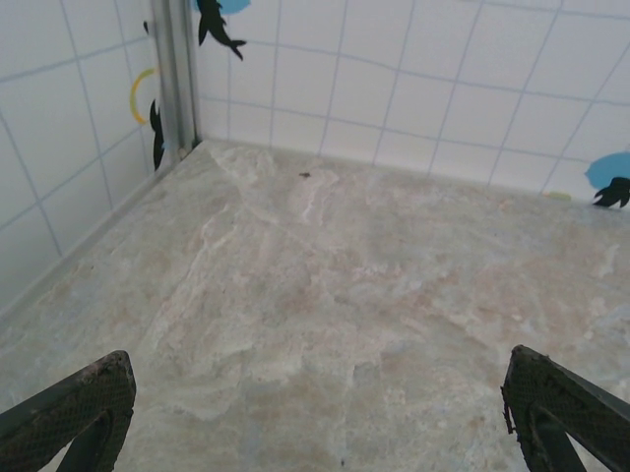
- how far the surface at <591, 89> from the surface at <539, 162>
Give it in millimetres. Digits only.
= 94
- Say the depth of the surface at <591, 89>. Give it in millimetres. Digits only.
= 427
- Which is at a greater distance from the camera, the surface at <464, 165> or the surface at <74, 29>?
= surface at <464, 165>
